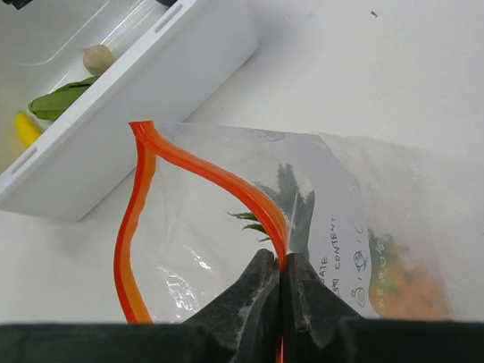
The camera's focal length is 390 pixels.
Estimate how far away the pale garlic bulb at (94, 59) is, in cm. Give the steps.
True span ≈ 4.4 cm
Edges: (86, 68), (107, 47)
Span in the image = sqrt((107 - 86)^2 + (68 - 47)^2) = 30 px
Distance from the camera = focal length * true span / span in the image = 390 * 4.4 / 30 = 57.2 cm
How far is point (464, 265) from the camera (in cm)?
36.5
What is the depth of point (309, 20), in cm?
51.3
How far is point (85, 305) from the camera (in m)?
0.496
